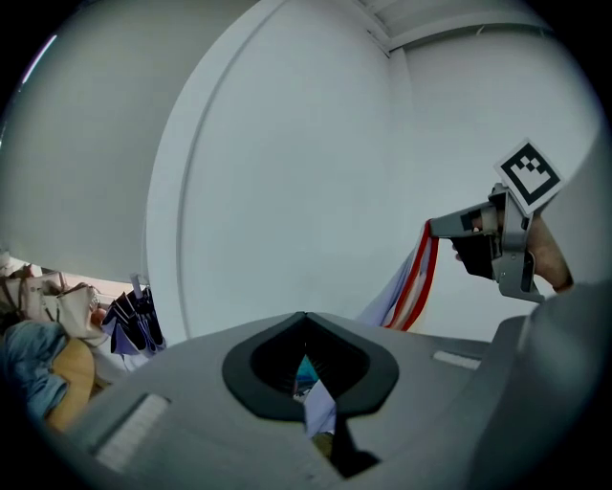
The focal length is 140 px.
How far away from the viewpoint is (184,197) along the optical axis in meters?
0.332

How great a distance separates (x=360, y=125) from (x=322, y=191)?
43.5cm

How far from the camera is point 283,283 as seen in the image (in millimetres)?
578

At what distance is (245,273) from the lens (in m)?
0.487

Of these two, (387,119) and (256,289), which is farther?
(387,119)

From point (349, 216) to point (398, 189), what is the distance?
1.323 ft

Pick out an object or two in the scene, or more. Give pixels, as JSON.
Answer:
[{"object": "hanging garment", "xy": [416, 287]}]

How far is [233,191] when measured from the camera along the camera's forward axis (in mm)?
404

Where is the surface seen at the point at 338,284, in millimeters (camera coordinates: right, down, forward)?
(178, 228, 755)

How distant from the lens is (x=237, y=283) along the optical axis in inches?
18.91

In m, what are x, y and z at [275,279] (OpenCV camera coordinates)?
(-0.116, 0.148, 0.557)

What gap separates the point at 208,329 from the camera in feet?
1.490

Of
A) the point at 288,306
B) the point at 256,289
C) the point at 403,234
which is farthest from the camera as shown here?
the point at 403,234

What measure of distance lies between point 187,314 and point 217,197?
0.424 metres

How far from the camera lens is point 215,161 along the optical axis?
352 mm

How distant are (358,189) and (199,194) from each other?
2.152 feet

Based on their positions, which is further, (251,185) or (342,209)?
(342,209)

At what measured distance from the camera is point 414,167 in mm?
650
